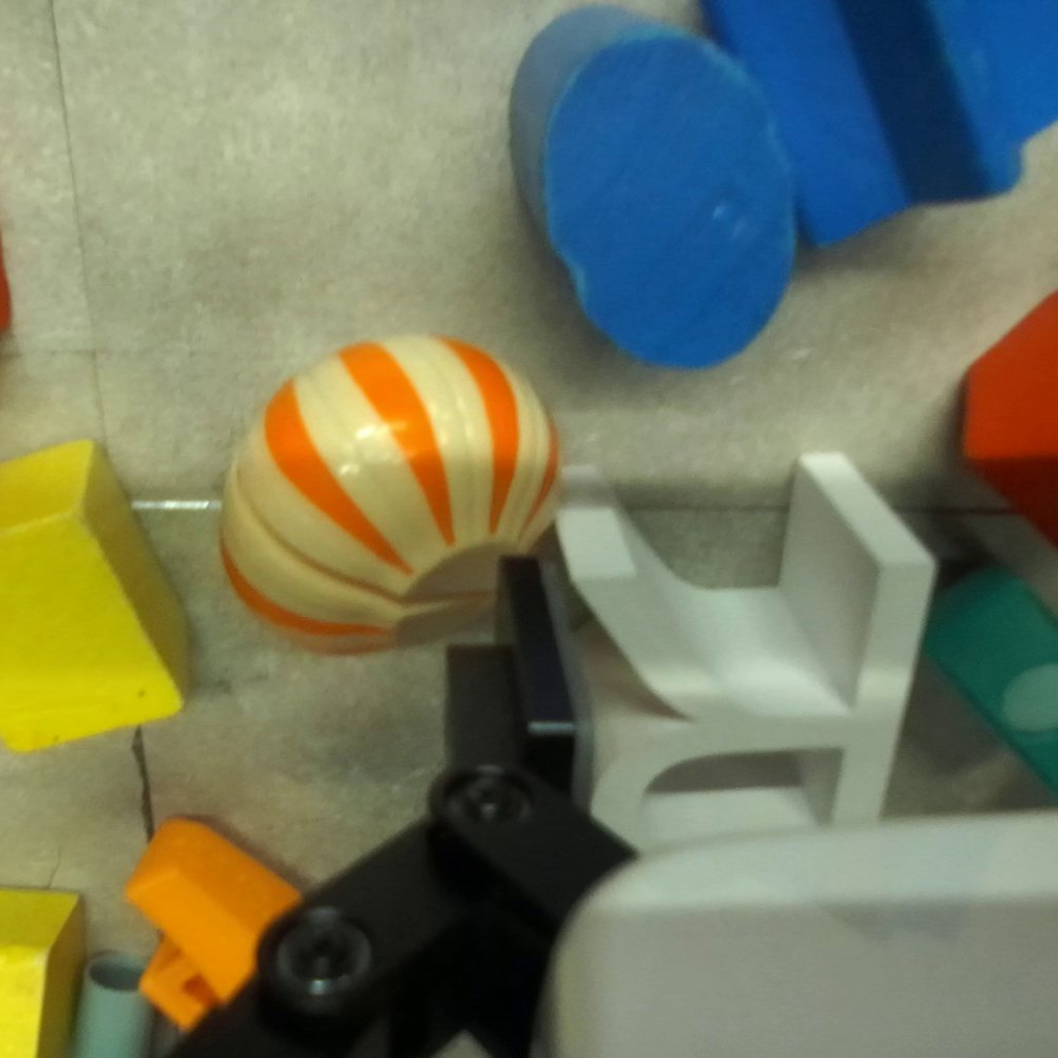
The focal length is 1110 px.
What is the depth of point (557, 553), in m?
0.192
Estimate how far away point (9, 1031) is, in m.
0.226
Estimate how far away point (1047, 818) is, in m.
0.083
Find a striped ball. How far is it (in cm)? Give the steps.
Position in the image: (393, 473)
Edges: (287, 635), (486, 354)
Size in the image = sqrt((486 - 287)**2 + (635 - 354)**2) = 344 px
Actual size ~ 5.1 cm
Depth = focal length * actual size / size in the image = 1110 * 5.1 / 344 = 16.5 cm
